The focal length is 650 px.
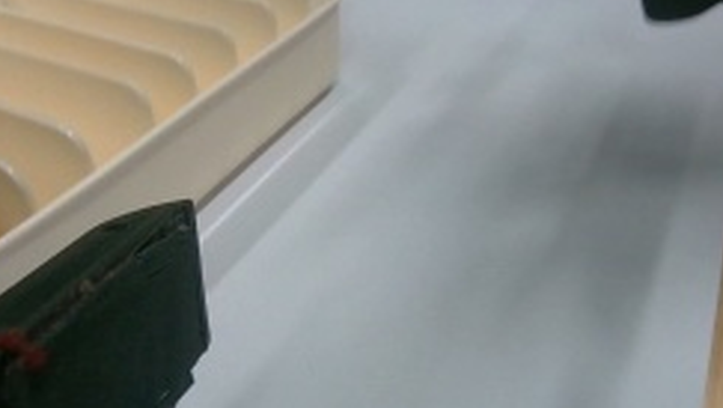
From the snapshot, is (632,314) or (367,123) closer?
(632,314)

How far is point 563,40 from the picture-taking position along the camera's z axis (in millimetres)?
379

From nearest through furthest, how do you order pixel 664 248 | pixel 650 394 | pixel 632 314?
pixel 650 394 → pixel 632 314 → pixel 664 248

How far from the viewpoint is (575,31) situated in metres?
0.388

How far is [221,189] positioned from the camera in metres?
0.289

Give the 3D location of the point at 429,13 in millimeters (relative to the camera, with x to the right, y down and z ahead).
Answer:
(45, -123, 415)

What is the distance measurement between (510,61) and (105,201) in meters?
0.233

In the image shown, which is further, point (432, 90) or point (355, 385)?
point (432, 90)

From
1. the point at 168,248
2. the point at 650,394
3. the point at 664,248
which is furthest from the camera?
the point at 664,248

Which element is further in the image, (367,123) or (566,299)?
(367,123)

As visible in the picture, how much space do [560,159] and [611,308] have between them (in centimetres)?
9.0

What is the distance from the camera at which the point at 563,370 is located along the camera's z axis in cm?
20.5

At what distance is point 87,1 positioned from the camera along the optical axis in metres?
0.291

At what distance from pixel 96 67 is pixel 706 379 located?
0.818 feet

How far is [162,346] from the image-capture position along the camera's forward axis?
0.079m

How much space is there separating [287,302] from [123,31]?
0.138m

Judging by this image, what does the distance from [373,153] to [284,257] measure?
0.074 meters

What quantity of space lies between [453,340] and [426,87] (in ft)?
0.549

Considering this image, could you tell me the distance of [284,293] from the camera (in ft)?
0.790

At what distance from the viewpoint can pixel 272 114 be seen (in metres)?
0.298

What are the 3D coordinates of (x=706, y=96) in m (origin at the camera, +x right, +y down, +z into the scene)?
(0.184, -0.058, 0.324)

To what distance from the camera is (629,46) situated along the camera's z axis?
37.1cm

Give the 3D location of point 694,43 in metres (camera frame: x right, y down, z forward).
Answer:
(0.202, -0.098, 0.369)
